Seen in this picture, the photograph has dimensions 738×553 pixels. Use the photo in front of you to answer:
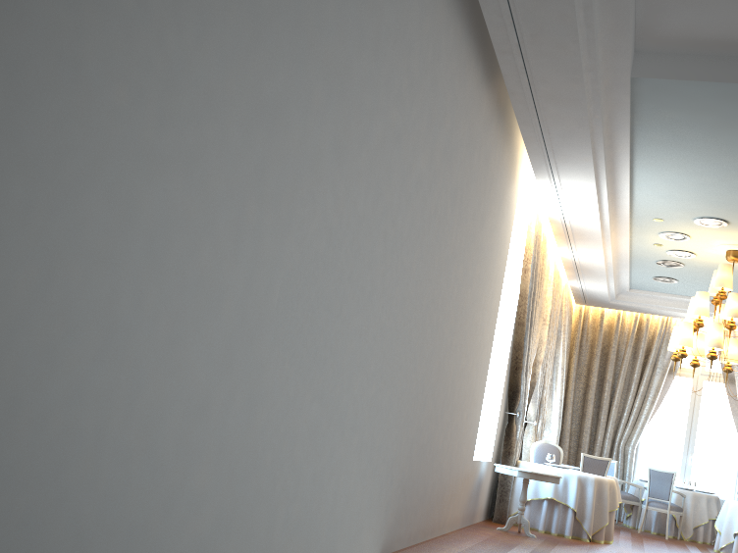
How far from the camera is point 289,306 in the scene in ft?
14.1

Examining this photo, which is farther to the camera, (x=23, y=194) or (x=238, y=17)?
(x=238, y=17)

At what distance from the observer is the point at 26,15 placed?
7.72ft

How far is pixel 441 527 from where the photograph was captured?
8.63 m

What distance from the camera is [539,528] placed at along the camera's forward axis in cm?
1106

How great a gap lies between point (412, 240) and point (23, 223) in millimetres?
4020

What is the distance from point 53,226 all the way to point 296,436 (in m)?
2.34

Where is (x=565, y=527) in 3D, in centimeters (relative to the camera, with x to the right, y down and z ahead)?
(253, 322, 1107)

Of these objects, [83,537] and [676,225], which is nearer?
[83,537]

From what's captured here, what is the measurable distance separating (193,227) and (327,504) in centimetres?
249

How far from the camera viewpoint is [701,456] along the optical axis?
22628 millimetres

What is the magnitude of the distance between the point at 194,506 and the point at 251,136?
157 centimetres

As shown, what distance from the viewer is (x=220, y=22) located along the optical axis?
3.32 meters

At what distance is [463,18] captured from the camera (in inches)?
267

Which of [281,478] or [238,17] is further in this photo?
[281,478]

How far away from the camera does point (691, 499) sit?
1472cm

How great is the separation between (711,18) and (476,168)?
2.28 m

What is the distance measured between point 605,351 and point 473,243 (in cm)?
1004

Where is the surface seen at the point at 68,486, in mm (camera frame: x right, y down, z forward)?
(-964, 675, 2782)

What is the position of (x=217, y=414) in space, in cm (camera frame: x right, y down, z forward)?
(-65, 59, 370)

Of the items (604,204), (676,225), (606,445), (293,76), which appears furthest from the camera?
(606,445)

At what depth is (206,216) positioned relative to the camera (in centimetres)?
340

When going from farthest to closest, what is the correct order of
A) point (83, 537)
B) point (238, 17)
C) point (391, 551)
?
point (391, 551) > point (238, 17) > point (83, 537)
